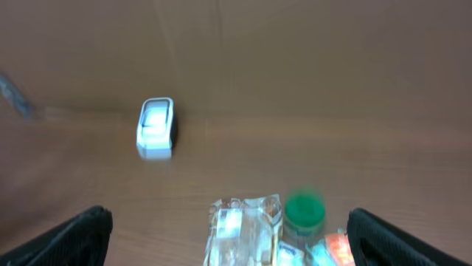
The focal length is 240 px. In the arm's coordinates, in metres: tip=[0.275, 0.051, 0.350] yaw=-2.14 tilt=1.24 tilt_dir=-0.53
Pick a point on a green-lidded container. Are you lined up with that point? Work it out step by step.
Green-lidded container: at (304, 209)
Going straight down, the gripper lands: below the image
Offset right in the image ~ 0.082 m
Offset up in the image ~ 0.151 m
Image right, in the arm's axes = (cos(yaw), sin(yaw)) = (cos(-2.14), sin(-2.14)) = (-0.539, -0.842)
Image up, in the arm's axes = (-sin(yaw), cos(yaw)) = (0.842, -0.539)
Move = offset right * image right + offset up * image up = 0.082 * (-0.539, -0.842) + 0.151 * (0.842, -0.539) = (0.083, -0.150) m
New position = tip + move = (0.275, 0.051) + (0.083, -0.150) = (0.358, -0.099) m
Length of the move = sqrt(0.083**2 + (-0.150)**2) = 0.171 m
Lined up (within 0.02 m)? 0.171 >= 0.02, so no
